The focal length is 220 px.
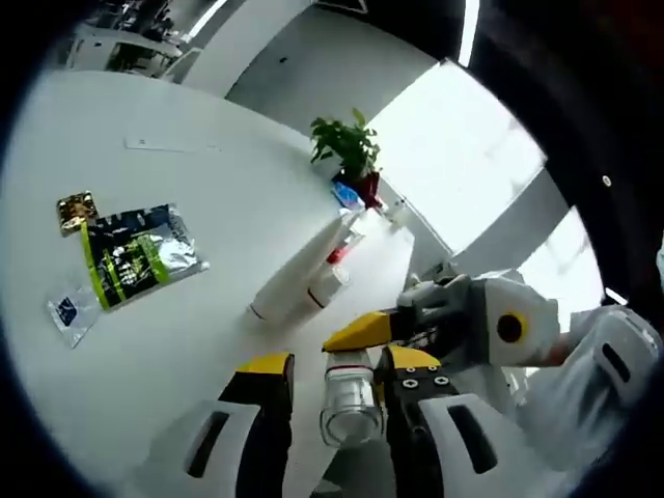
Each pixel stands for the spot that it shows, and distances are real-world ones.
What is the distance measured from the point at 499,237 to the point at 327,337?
2.493 metres

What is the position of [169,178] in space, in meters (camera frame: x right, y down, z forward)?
(-0.286, -0.120, 0.282)

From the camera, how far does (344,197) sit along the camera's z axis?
0.878 m

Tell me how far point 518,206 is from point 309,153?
7.543 ft

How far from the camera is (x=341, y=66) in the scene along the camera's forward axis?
209.8 centimetres

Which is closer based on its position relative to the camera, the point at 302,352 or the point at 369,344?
the point at 369,344

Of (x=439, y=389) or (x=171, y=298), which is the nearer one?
(x=439, y=389)

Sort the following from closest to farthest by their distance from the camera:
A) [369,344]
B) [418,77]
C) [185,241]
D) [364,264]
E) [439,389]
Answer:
[439,389], [369,344], [185,241], [364,264], [418,77]

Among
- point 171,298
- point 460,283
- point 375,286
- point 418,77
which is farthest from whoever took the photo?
point 418,77

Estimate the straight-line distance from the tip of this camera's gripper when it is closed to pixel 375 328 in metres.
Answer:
0.032

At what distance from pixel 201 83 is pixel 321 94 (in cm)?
153.2

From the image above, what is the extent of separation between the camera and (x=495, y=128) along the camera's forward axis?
176.0 cm

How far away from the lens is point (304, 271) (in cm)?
19.0

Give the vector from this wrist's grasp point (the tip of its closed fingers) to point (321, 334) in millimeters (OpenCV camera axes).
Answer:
(-21, 82, 197)

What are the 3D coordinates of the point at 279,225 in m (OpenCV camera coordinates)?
(-0.119, -0.048, 0.447)

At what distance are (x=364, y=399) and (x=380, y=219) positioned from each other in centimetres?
121.8

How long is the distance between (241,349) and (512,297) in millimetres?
266

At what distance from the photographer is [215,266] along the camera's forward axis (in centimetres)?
26.3

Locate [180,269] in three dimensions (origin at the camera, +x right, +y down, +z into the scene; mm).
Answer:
(-189, 25, 216)

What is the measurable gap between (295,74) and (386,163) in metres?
1.805

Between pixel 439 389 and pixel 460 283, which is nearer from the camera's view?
pixel 439 389

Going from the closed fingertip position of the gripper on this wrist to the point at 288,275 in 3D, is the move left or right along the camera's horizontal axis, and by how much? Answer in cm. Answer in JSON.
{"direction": "left", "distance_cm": 4.0}

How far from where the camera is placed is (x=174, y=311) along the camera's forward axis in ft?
0.591

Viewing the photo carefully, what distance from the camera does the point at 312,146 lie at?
138.2cm

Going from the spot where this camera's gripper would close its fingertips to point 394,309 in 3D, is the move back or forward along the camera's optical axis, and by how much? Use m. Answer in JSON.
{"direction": "forward", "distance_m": 0.029}

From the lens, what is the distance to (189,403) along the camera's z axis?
0.421ft

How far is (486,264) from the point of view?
6.829 feet
